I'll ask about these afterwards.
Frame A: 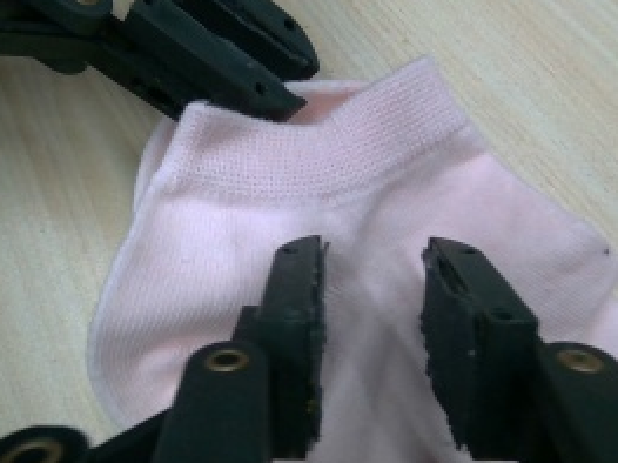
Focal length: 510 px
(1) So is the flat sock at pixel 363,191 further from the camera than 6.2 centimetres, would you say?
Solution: Yes
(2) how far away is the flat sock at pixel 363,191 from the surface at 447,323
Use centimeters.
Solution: 3.5 centimetres
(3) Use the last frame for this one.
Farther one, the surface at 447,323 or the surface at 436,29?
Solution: The surface at 436,29
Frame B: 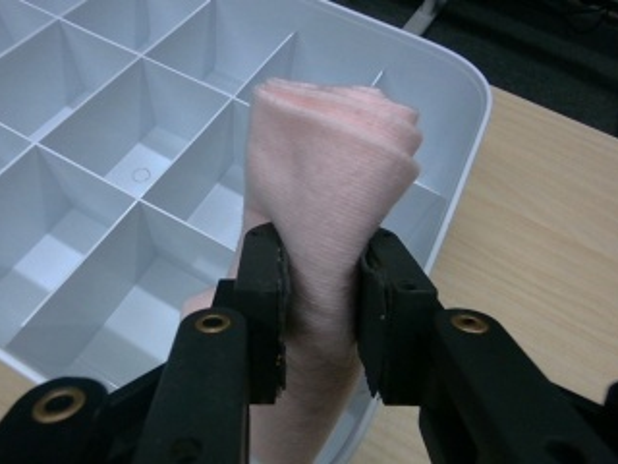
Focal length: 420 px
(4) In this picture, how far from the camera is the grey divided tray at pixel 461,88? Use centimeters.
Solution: 24.5 centimetres
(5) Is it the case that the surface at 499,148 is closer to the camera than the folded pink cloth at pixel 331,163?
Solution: No
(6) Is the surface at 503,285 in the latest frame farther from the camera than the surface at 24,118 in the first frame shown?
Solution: Yes
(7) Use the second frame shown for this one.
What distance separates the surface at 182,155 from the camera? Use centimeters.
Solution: 20.4 centimetres
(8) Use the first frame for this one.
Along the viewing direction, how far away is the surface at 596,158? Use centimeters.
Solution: 12.5 centimetres
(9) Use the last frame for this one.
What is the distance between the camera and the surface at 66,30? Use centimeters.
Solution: 24.4 centimetres
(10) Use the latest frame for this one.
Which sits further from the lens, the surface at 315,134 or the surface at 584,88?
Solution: The surface at 584,88
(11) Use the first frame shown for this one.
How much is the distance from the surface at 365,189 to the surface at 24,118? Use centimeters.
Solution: 10.4 centimetres
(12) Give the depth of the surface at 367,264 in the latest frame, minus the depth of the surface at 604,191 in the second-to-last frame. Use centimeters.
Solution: -3.2 centimetres
